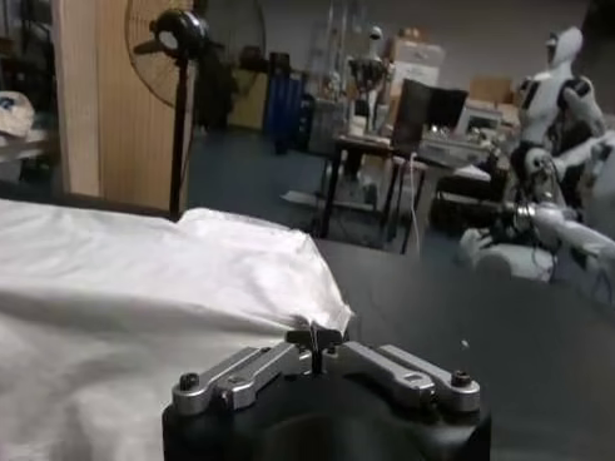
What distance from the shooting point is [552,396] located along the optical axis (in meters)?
0.355

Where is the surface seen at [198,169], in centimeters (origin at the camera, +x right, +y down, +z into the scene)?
(-110.4, -61.2, 413.5)

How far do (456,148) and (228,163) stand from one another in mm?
2523

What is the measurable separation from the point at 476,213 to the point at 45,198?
12.092ft

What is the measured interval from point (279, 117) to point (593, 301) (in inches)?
259.09

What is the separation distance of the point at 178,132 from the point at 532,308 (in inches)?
49.17

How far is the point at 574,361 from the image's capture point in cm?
41.3

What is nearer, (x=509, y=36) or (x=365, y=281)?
(x=365, y=281)

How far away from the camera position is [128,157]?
1.921 m

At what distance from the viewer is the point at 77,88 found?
3.648ft

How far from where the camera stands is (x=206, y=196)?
3398 millimetres

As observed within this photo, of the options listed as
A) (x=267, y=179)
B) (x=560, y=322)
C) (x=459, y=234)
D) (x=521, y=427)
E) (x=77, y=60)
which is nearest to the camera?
(x=521, y=427)

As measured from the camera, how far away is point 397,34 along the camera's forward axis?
6.645 m

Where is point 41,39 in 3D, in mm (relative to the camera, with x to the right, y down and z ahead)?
(-2789, -2003, 4210)

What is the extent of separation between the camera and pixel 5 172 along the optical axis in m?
2.426

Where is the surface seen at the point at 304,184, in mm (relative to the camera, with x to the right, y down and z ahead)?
(-32, -478, 4344)

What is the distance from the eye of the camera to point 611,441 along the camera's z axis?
31.7 cm

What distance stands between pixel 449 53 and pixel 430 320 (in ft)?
23.636

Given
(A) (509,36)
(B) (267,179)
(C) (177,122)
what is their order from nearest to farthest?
(C) (177,122)
(B) (267,179)
(A) (509,36)

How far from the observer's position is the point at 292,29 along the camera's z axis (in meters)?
6.732

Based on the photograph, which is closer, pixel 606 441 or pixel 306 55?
pixel 606 441

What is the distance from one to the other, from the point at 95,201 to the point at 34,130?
572 millimetres
